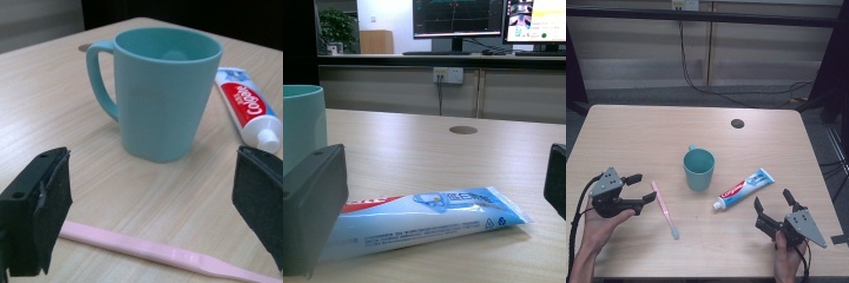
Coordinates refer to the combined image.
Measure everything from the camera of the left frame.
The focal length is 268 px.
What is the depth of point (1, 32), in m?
1.359
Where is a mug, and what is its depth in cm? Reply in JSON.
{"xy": [167, 92], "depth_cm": 19.7}
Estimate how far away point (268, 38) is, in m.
1.094
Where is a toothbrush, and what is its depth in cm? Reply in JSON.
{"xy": [161, 252], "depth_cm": 17.9}
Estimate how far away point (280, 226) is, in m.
0.076
